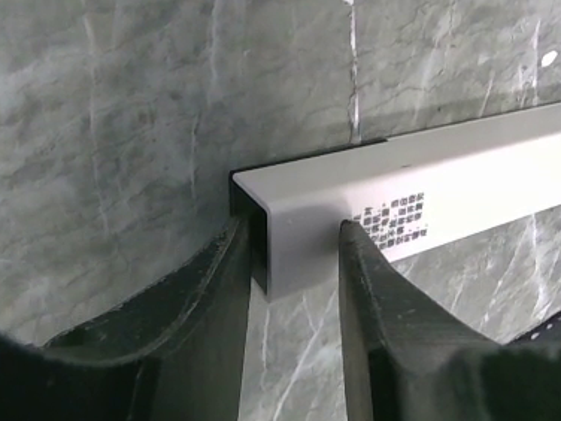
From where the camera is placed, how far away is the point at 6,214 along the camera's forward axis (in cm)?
13.4

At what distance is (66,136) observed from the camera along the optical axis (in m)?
0.13

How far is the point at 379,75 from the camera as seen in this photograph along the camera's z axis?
167 mm

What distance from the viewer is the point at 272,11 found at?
0.14m

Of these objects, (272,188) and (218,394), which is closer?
(218,394)

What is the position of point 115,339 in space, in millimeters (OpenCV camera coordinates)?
(-21, 16, 77)

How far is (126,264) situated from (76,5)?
0.07m

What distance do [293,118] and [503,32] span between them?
0.266 ft

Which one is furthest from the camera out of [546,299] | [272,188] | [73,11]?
[546,299]

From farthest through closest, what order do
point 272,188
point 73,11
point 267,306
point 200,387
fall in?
point 267,306 → point 272,188 → point 73,11 → point 200,387

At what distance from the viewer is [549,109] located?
20.1 centimetres

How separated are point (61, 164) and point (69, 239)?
0.02 meters

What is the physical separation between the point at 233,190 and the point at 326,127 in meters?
0.03

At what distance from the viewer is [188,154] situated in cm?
14.9

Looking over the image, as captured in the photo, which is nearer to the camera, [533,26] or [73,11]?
[73,11]

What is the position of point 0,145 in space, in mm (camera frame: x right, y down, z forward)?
(-59, -14, 127)

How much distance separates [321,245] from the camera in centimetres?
14.9

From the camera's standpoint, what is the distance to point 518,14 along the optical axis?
0.18m

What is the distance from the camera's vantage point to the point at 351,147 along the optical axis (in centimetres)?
17.3

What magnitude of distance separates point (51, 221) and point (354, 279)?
0.08 meters

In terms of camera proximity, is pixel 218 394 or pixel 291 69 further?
pixel 291 69

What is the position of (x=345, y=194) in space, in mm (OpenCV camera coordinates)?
(16, -4, 146)

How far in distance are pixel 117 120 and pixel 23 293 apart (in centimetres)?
4.7
